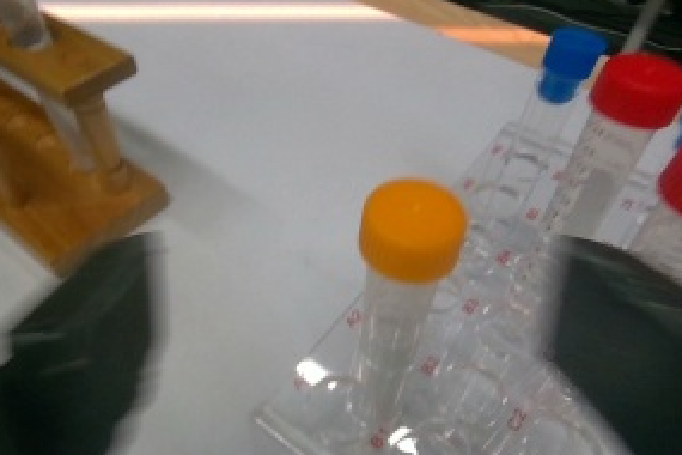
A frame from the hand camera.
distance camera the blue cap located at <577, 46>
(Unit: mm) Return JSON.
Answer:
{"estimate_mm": 159}
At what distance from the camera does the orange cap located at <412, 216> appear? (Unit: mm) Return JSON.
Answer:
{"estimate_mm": 103}
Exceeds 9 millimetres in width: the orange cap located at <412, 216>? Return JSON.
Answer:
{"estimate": true}
